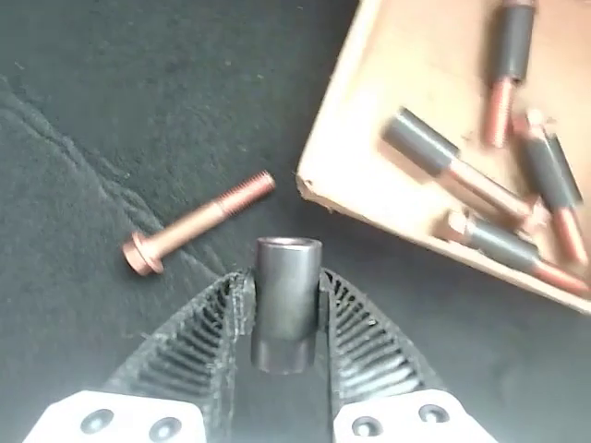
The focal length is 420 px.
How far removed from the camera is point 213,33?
20.3 centimetres

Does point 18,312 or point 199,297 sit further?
point 18,312

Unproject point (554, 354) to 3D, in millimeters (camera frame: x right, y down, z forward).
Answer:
(119, 64, 200)

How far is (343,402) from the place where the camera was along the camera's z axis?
0.272ft

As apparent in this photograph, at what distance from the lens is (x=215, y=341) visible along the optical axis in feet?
0.33

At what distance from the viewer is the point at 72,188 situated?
196 mm

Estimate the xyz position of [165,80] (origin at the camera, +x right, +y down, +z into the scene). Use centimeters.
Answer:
(-6.7, -6.8, 20.1)

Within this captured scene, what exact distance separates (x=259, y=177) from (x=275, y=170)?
1.1cm

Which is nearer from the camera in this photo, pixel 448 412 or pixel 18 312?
pixel 448 412

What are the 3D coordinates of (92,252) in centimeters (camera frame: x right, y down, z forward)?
(-9.9, 1.4, 19.4)

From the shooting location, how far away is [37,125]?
197 millimetres

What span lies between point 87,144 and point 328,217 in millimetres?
119

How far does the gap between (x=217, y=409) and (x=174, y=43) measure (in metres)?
0.18

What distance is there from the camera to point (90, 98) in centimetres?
19.9

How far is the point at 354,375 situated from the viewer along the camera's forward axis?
3.56 inches

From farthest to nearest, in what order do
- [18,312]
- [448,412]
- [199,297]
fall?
[18,312] → [199,297] → [448,412]

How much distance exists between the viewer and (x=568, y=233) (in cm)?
19.5

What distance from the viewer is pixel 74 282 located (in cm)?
19.3

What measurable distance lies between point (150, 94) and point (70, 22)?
53 millimetres

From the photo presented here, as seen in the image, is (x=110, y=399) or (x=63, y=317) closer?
(x=110, y=399)

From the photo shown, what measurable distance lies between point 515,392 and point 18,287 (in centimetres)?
23.7

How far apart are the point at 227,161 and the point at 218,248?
42 millimetres

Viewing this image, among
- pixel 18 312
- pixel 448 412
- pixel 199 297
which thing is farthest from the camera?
pixel 18 312
